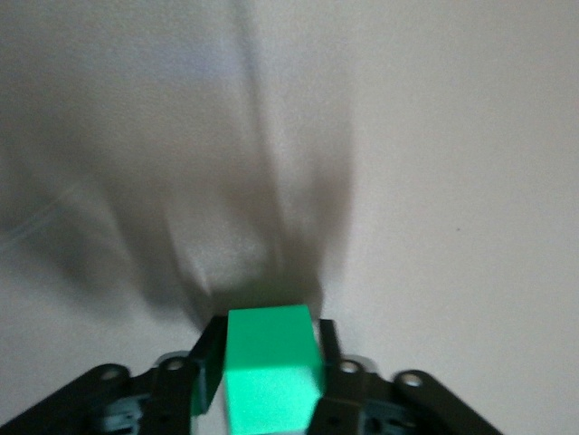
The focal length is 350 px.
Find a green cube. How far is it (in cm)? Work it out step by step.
Location: (273, 371)
Opposite edges: (223, 374), (322, 366)
Size in pixels = √((322 - 223)² + (374 - 366)²) = 99 px
Real size ≈ 3.4 cm
Distance = focal length · real size / size in pixels = 350 · 3.4 / 99 = 12.0 cm
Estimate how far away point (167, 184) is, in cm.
13.5
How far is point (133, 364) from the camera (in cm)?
16.5
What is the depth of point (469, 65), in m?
0.138
